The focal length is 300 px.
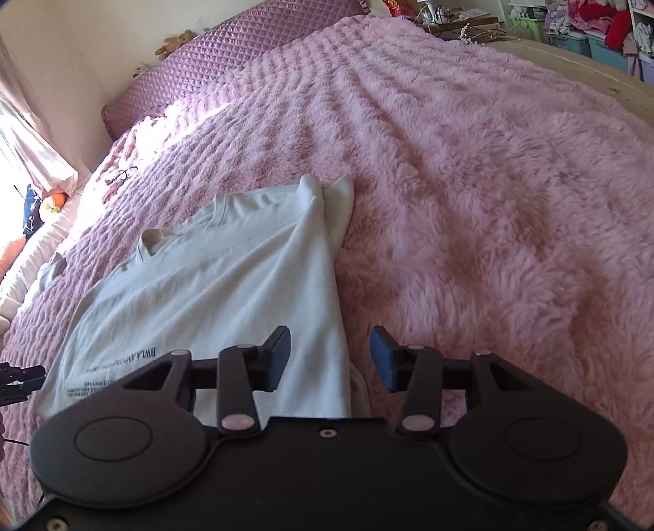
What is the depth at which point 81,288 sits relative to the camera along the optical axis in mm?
494

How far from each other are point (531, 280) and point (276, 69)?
154.1 centimetres

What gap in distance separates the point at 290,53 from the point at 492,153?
147.1 centimetres

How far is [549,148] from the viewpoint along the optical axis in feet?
0.65

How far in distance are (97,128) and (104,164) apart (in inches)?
24.63

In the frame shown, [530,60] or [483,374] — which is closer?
[483,374]

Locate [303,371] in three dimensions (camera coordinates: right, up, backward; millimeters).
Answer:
(-14, -65, -171)

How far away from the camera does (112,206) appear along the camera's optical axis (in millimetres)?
895

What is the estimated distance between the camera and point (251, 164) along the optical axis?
1.574ft

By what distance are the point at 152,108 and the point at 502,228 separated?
221.7cm

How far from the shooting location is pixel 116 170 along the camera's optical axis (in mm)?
1294

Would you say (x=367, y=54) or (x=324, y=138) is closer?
(x=324, y=138)

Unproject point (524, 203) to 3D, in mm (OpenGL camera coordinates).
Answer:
(141, 42, -181)

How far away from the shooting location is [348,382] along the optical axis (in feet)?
0.51

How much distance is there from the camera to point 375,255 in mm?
220

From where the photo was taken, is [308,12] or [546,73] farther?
[308,12]

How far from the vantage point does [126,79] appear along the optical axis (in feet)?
5.32

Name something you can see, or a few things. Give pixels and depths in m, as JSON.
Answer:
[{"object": "quilted purple headboard", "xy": [229, 53], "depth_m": 1.486}, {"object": "collar", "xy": [179, 235], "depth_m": 0.409}, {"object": "tucked sleeve", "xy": [341, 204], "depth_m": 0.280}]
